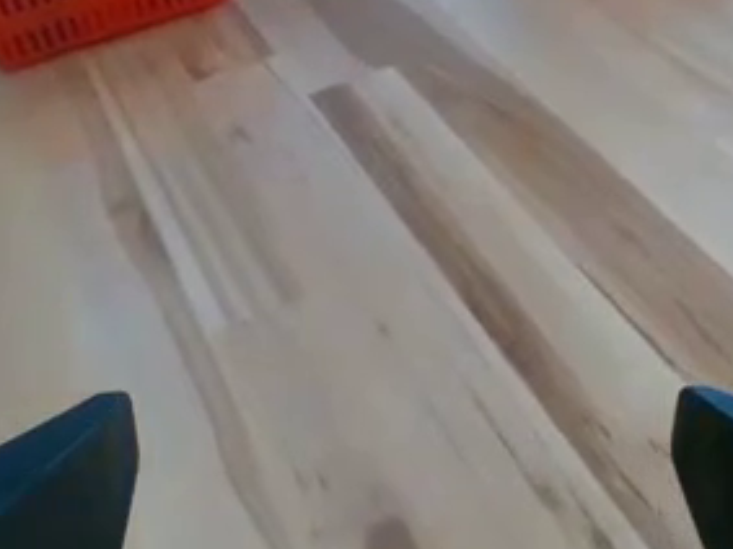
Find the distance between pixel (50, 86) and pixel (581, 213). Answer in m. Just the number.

0.265

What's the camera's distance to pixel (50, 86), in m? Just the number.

0.414

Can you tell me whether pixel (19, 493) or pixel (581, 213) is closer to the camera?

pixel (19, 493)

